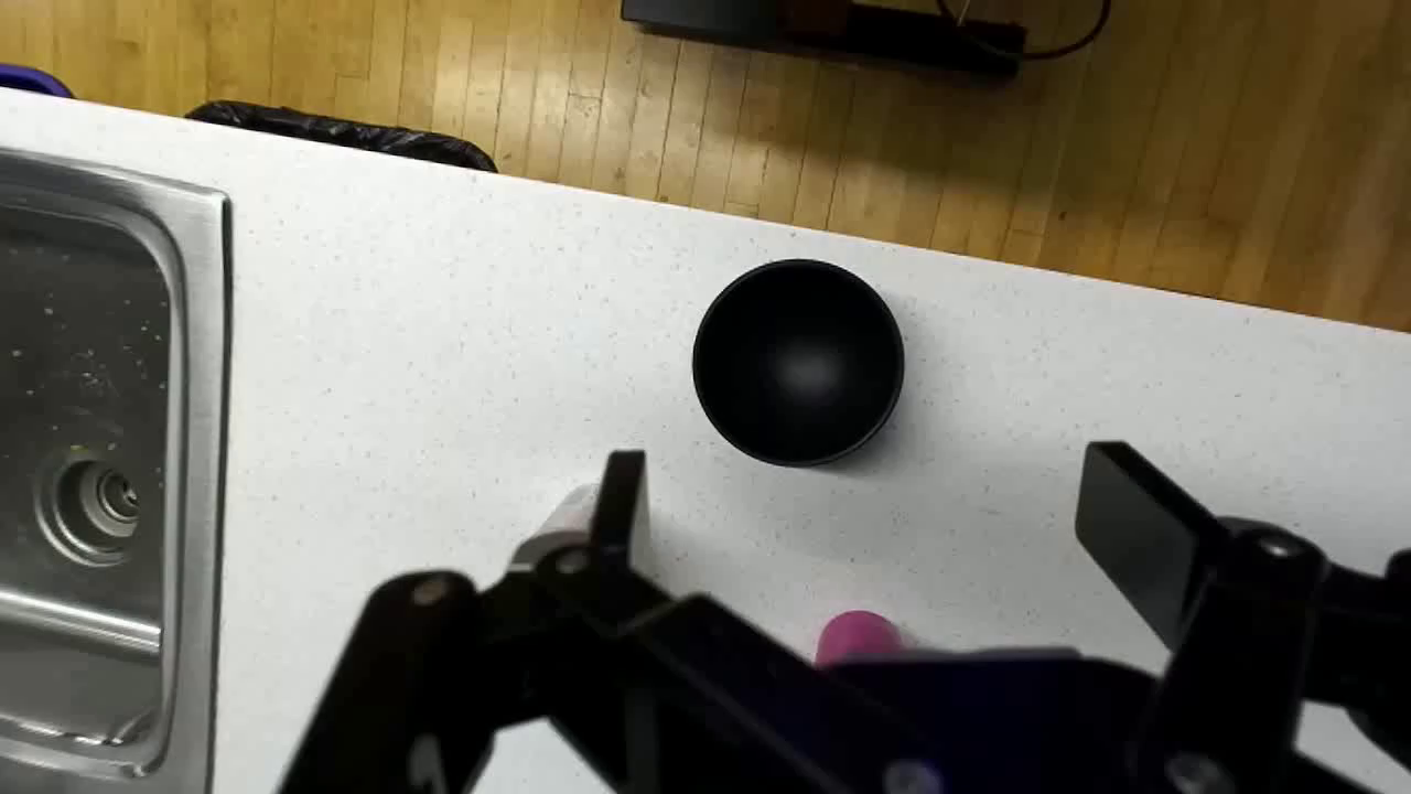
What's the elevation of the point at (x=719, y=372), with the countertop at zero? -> It's 3.6 cm up.
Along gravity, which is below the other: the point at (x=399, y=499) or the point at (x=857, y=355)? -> It's the point at (x=399, y=499).
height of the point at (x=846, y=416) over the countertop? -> Its height is 2.9 cm.
